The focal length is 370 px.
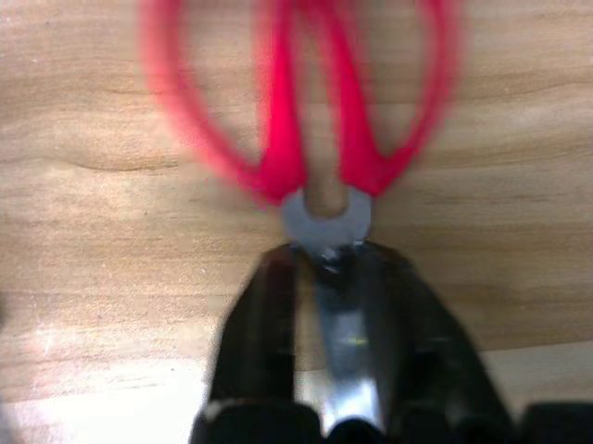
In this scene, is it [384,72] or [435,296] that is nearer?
[435,296]

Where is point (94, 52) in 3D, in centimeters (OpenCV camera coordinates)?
(-6.2, -5.3, 11.1)

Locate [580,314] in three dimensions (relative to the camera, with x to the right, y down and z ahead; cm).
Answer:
(8.8, 2.8, 11.1)

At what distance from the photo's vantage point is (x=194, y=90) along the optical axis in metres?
0.113

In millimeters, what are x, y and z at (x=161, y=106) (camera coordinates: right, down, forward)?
(-41, -36, 111)

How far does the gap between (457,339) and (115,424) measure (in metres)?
0.103

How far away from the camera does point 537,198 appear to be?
4.48 inches

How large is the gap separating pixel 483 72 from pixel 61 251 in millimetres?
141

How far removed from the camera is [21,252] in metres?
0.108

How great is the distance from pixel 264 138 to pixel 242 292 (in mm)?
53

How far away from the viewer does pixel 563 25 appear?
11.5 cm

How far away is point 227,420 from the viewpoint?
0.052m

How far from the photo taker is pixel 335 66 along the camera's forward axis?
0.370 ft

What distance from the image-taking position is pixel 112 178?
11.0cm

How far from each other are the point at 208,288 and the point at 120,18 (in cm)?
8.8

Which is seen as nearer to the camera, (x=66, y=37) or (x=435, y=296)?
(x=435, y=296)

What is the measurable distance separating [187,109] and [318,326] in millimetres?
76

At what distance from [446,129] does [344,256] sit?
53 millimetres

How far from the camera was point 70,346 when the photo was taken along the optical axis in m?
0.110

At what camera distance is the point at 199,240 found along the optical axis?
0.111 m

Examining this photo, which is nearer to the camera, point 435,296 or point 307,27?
point 435,296
